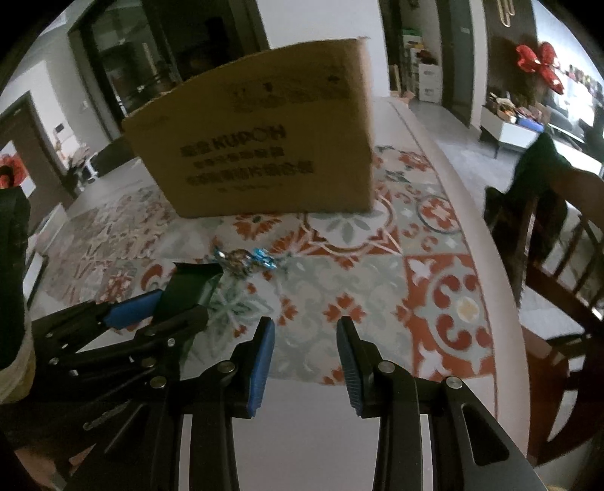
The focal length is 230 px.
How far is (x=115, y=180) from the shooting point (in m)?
0.55

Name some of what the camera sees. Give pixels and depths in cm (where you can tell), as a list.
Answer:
- dark wooden chair (560, 292)
- table (446, 241): 17.2 cm
- red bow (540, 64)

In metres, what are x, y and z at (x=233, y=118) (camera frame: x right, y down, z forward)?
(-0.054, -0.106, 0.145)

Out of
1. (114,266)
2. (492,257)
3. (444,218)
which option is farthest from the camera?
(114,266)

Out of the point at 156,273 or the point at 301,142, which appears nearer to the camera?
the point at 301,142

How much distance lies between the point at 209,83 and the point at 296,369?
0.21 meters

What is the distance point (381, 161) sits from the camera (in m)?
0.26

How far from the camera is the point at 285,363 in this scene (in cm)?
14.2

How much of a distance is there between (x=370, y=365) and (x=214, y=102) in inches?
7.42

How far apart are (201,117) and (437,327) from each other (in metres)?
0.23

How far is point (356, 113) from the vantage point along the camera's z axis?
0.13m

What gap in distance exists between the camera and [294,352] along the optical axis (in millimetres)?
145

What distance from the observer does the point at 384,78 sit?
3.034ft

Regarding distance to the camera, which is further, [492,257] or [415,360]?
[492,257]

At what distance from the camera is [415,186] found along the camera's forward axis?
8.71 inches

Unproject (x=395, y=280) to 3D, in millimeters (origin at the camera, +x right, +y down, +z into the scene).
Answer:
(66, 15, 162)

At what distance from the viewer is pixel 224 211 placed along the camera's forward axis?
0.24 meters

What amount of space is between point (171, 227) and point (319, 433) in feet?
0.92
